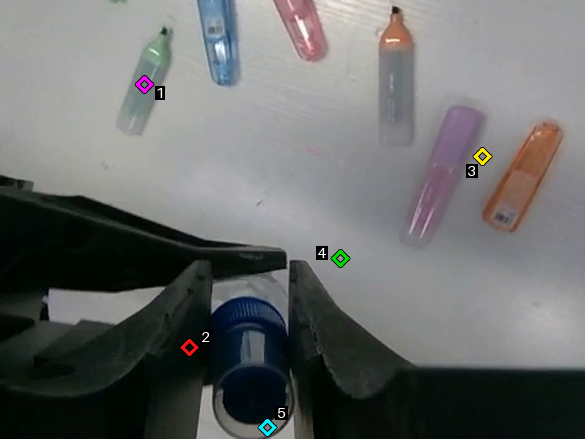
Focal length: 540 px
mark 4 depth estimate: 47 cm
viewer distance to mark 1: 47 cm
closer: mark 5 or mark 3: Mark 5
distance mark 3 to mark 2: 35 cm
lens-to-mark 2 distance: 11 cm
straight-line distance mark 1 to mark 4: 23 cm
